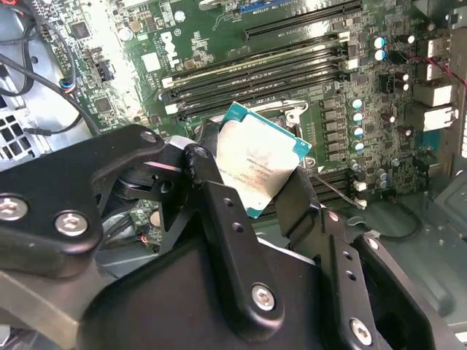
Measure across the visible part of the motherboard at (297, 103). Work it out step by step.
True size ≈ 31.2 cm
Endpoints: (80, 103), (452, 103)
Size in pixels = 452 − 80 = 372 px
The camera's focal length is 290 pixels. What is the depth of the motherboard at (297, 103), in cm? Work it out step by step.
Depth = focal length × true size / size in pixels = 290 × 31.2 / 372 = 24.3 cm
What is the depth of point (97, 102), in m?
0.25
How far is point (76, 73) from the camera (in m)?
0.24
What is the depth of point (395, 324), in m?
0.09
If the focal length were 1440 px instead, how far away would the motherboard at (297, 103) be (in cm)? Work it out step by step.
Depth = focal length × true size / size in pixels = 1440 × 31.2 / 372 = 120.8 cm
